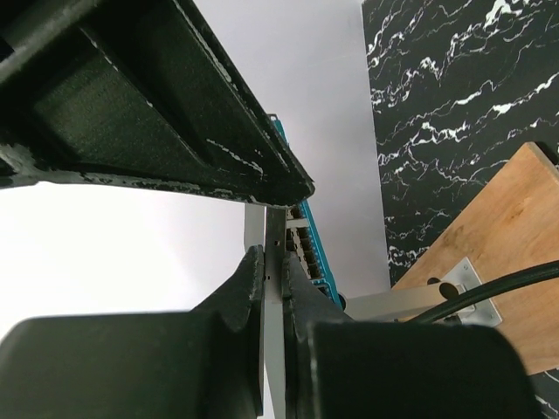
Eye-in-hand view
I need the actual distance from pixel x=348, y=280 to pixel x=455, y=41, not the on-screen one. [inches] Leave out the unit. 19.0
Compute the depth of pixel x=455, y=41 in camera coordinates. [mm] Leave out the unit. 512
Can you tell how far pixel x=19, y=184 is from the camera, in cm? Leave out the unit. 9.0
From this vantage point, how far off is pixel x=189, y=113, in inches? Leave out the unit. 3.9
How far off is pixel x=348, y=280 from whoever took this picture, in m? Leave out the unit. 0.740
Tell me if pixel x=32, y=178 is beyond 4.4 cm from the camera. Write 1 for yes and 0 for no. 1
